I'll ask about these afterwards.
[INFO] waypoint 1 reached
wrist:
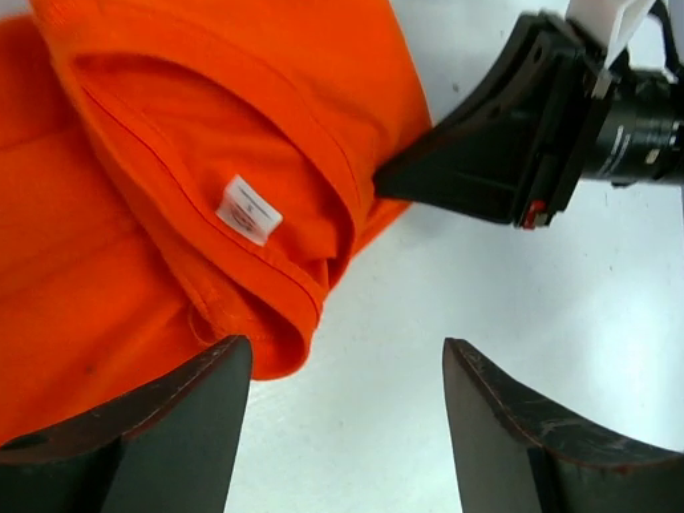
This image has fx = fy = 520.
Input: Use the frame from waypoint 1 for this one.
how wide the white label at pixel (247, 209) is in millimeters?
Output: 26 mm
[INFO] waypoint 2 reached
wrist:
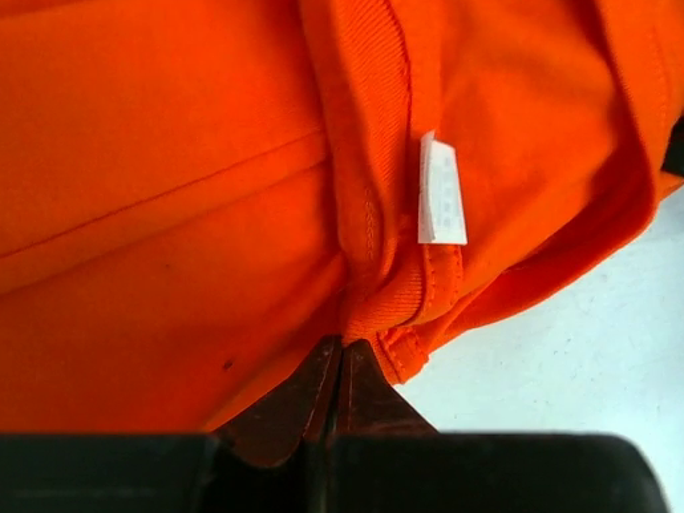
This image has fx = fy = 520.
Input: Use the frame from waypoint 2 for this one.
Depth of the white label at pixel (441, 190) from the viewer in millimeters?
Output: 131 mm
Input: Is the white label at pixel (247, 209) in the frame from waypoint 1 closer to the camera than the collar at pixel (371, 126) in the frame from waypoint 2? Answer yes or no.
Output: no
